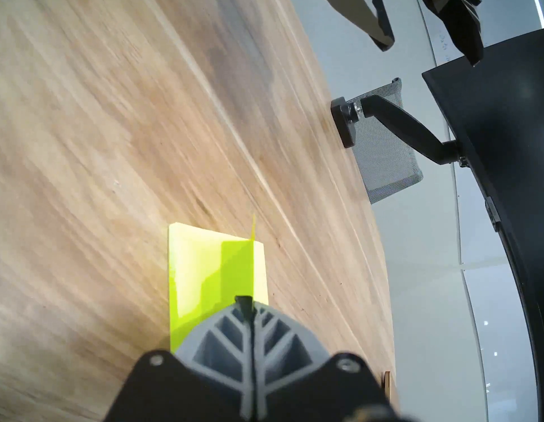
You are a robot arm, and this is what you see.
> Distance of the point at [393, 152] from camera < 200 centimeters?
Yes
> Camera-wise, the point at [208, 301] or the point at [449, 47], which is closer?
point at [208, 301]
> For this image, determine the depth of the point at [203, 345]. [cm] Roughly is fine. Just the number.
8
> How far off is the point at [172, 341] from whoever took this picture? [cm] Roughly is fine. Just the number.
10
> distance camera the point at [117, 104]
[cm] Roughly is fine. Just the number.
11
